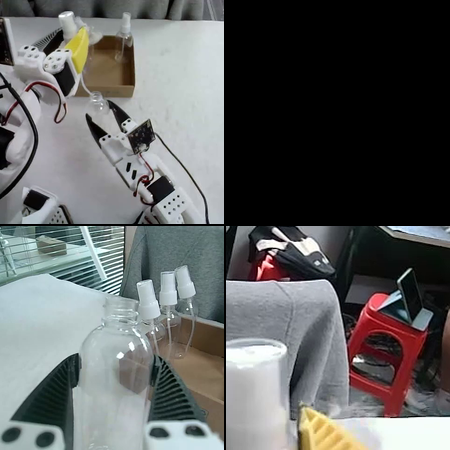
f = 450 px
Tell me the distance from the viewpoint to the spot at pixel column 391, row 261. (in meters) 2.26
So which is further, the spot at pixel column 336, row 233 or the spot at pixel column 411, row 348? spot at pixel column 336, row 233
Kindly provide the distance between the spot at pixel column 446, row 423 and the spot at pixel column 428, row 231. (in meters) 1.35
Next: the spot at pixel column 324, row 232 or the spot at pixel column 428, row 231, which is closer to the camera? spot at pixel column 428, row 231
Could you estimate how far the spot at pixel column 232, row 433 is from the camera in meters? 0.11
